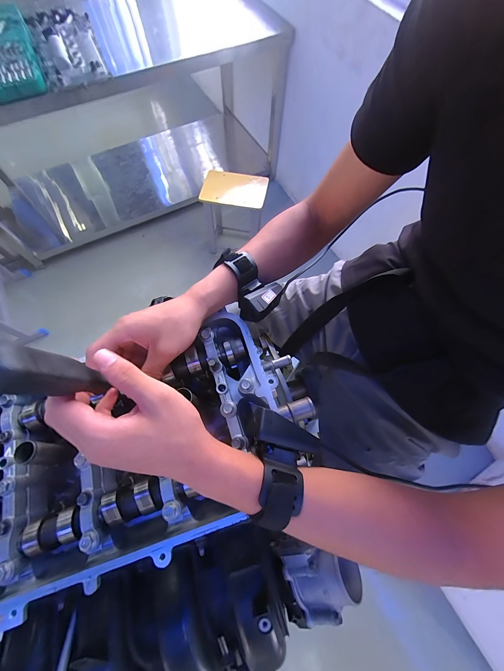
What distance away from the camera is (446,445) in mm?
377

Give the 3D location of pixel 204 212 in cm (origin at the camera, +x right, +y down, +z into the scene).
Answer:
(-33.0, -84.6, 176.0)

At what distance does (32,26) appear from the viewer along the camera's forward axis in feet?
3.728

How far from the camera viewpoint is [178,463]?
201 mm

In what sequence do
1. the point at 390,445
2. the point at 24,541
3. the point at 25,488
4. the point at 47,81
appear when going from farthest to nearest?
1. the point at 47,81
2. the point at 390,445
3. the point at 25,488
4. the point at 24,541

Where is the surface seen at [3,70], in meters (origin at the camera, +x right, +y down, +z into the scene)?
(-0.995, -1.061, 1.022)

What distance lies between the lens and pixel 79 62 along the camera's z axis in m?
1.094

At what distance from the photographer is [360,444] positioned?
1.415 feet

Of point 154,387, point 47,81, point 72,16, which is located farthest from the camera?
point 72,16

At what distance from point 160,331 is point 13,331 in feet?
4.922

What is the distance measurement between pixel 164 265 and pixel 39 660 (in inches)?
64.49

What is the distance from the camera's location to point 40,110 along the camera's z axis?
3.440ft

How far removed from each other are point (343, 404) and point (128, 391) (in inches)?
14.45

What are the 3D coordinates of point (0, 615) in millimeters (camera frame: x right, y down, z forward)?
(-236, 262, 226)

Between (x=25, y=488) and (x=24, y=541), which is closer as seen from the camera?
(x=24, y=541)

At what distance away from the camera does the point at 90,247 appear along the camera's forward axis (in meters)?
1.635

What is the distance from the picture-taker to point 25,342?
4.288ft

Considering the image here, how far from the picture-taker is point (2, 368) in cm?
12.9

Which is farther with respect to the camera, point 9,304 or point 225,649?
point 9,304

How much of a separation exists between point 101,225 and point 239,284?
78.92 inches

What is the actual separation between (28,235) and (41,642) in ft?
6.419

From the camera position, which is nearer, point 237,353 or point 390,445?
point 237,353

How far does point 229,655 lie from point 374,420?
0.337m
